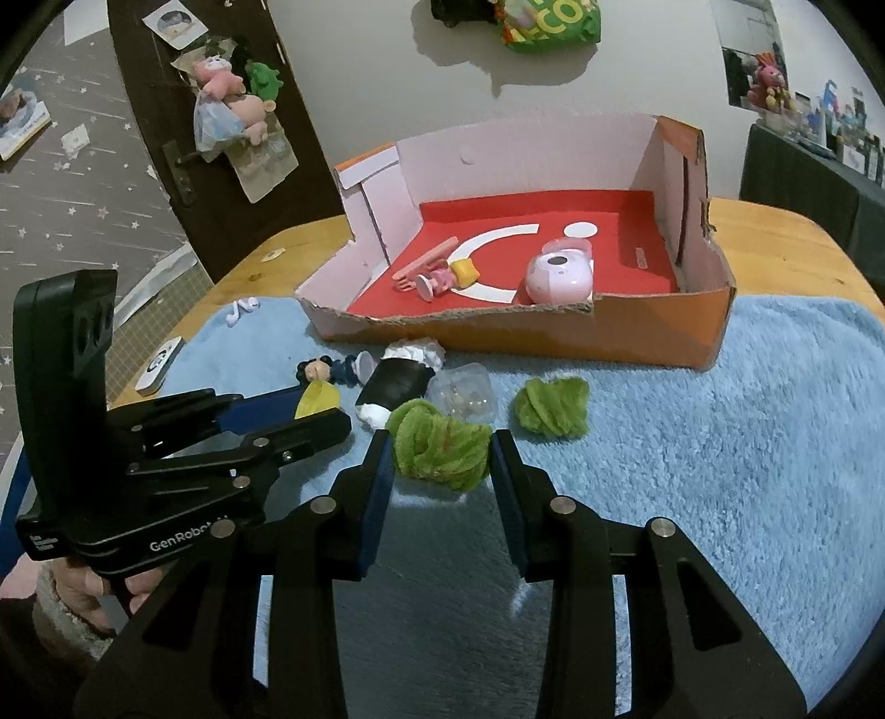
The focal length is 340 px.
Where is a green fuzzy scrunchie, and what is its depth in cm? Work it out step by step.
Position in the image: (437, 448)
Edges: (428, 481), (446, 416)
Apparent size = sqrt((446 - 428)^2 + (481 - 416)^2) = 67 px
True size: about 2.4 cm
Distance = focal length * true size / apparent size = 340 * 2.4 / 67 = 12.2 cm
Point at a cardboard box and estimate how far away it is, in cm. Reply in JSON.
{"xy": [656, 156], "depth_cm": 22.8}
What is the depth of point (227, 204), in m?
1.015
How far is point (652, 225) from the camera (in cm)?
25.8
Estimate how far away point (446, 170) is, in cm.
33.0
